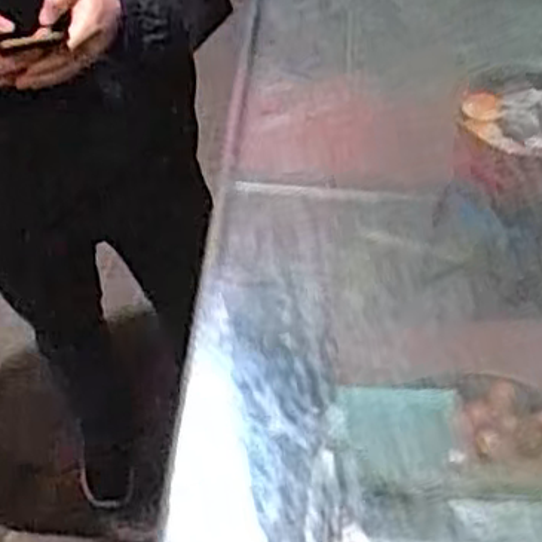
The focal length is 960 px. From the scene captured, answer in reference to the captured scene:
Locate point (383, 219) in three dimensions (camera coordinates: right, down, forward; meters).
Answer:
(0.262, -0.120, 2.212)

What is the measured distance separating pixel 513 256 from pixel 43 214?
1.163 m

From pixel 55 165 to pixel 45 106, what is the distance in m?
0.113

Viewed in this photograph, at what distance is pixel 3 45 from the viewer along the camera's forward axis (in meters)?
1.056

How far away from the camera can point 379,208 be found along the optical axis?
86.53 inches

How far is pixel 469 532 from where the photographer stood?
65.4cm

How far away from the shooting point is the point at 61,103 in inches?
49.49

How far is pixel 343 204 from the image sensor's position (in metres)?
2.178

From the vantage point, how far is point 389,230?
87.52 inches

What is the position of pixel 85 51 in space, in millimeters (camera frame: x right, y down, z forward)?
(-202, -241, 1085)

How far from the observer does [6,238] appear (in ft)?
5.068

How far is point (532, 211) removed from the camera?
83.86 inches

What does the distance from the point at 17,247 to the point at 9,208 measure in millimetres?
120

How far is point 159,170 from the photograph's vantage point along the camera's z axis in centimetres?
141.9

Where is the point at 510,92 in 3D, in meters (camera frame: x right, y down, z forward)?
(0.539, -0.402, 2.137)

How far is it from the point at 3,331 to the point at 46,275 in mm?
682
